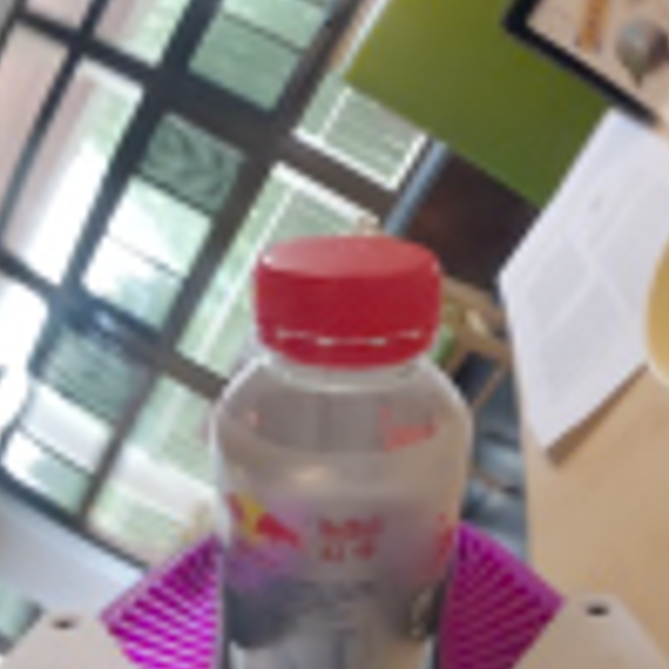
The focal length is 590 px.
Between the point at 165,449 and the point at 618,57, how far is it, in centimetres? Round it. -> roughly 340 centimetres
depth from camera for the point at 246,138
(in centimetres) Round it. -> Roughly 276 centimetres from the viewpoint.
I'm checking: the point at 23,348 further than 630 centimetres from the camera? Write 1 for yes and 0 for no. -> 0
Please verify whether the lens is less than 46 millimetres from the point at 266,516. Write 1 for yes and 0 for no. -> 0
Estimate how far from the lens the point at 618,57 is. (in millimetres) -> I'd estimate 429 millimetres.
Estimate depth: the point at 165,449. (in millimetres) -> I'd say 3440 millimetres.
